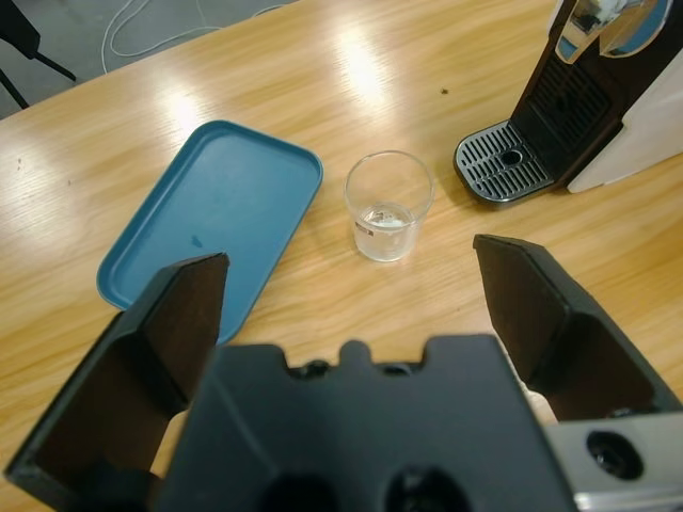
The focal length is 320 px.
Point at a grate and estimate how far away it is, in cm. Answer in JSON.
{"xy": [496, 164], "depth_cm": 31.6}
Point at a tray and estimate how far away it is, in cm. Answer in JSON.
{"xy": [236, 192], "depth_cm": 35.6}
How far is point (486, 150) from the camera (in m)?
0.321
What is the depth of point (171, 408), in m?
0.084
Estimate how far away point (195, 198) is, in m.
0.358
